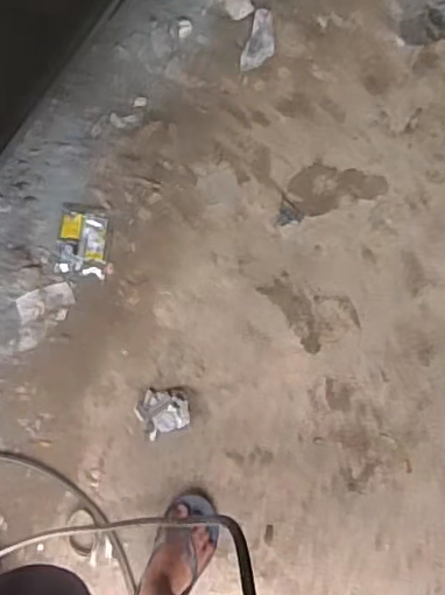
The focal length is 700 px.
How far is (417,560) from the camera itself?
1492 mm

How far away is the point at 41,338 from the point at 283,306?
0.545 metres

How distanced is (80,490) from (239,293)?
549 mm

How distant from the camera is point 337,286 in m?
1.589

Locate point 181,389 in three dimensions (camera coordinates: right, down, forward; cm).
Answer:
(-9.2, 20.1, 151.7)

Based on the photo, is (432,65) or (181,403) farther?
(432,65)

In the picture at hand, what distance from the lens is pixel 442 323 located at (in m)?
1.595

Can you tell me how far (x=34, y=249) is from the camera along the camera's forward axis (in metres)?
1.589

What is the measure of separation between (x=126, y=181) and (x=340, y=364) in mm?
634

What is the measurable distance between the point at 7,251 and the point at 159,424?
0.532m

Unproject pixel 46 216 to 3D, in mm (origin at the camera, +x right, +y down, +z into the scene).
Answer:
(-410, -187, 1600)

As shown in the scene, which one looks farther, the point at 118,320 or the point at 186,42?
the point at 186,42

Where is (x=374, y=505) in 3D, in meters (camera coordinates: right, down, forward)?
(0.324, 0.449, 1.517)

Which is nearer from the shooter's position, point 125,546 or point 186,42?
point 125,546

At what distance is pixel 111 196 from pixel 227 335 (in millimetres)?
415

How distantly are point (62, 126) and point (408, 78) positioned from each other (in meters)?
0.818

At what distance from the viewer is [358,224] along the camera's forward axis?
5.321 ft

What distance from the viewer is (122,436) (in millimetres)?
1499

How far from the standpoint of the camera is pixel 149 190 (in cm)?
160.5

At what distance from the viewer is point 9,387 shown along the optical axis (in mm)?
1524

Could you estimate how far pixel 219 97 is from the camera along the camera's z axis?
1.670m
